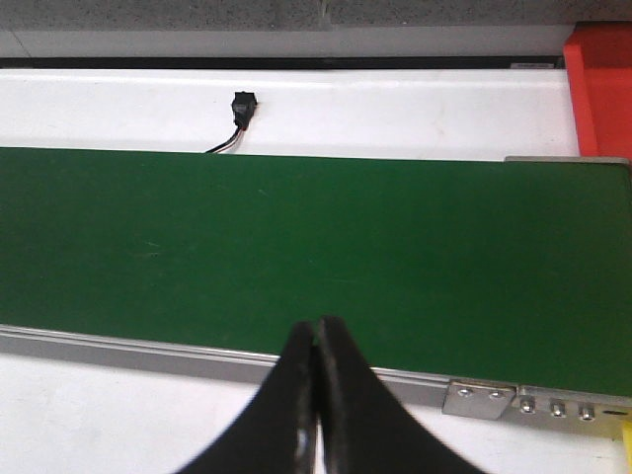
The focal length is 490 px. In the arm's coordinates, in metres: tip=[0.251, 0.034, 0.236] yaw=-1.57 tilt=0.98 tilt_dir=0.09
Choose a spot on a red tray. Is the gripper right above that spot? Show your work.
Red tray: pixel (599, 89)
Where the gripper would land: (368, 469)
Error right in the picture ≈ 0.224 m
Error up in the picture ≈ 0.309 m
Picture right, in the arm's axes = (cos(yaw), sin(yaw)) = (cos(-1.57), sin(-1.57)) = (0.001, -1.000)
Picture up, in the arm's axes = (-sin(yaw), cos(yaw)) = (1.000, 0.001)
Move = error right × picture right + error up × picture up = 0.224 × (0.001, -1.000) + 0.309 × (1.000, 0.001) = (0.309, -0.224) m
Goal = tip + move = (0.251, 0.034) + (0.309, -0.224) = (0.560, -0.190) m
Length of the move = √(0.309² + (-0.224)²) = 0.382 m
Lined up (within 0.02 m)? 0.382 ≥ 0.02, so no
